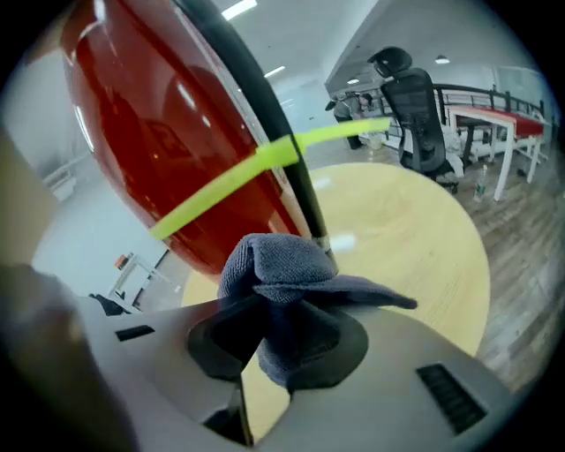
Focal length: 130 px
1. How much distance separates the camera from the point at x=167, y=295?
About 1.64 m.
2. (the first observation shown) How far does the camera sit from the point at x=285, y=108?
The depth is 4.17 m.
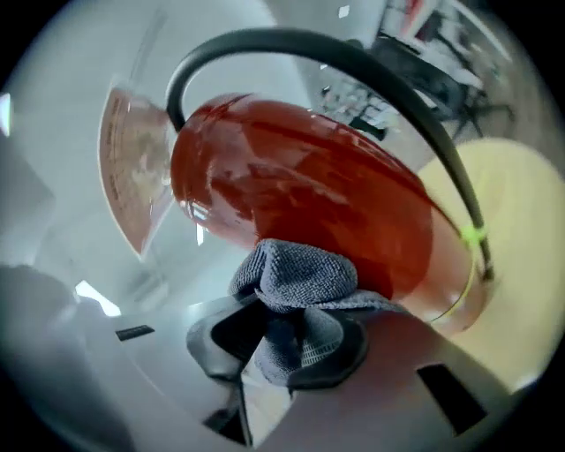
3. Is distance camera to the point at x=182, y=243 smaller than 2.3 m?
no
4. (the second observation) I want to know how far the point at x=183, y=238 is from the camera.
3.69 m from the camera.
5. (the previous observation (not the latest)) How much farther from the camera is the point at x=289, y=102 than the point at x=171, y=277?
Around 2.00 m, I think.
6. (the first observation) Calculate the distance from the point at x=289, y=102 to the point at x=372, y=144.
Roughly 3.89 m in a straight line.
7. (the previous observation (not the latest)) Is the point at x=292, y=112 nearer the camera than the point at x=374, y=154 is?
no
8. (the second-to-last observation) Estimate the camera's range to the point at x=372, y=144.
About 2.08 m.
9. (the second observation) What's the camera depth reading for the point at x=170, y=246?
It's roughly 3.25 m from the lens.
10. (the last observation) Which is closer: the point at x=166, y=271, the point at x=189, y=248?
The nearer one is the point at x=166, y=271.
